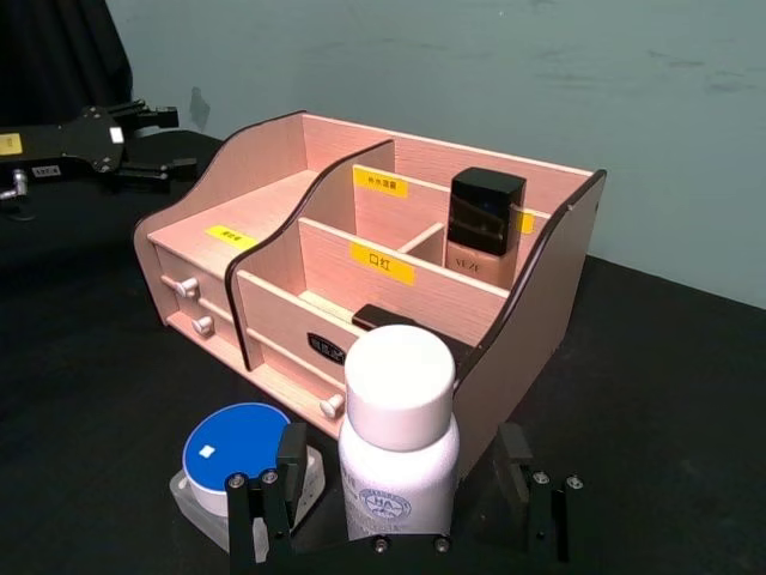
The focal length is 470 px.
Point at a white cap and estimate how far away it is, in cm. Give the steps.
Pixel: (400, 365)
Opposite edges: (399, 325), (399, 451)
Size in pixels = 451 - 325 = 126 px
Actual size ~ 4.0 cm
Depth = focal length * actual size / size in pixels = 470 * 4.0 / 126 = 14.9 cm
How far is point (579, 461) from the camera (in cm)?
28.1
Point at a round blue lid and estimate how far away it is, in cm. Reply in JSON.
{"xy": [237, 440], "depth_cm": 23.7}
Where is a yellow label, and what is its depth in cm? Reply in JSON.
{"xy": [389, 266], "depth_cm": 28.8}
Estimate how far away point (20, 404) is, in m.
0.328
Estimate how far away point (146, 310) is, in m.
0.415
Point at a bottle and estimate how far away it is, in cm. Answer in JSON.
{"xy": [400, 437], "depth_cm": 14.4}
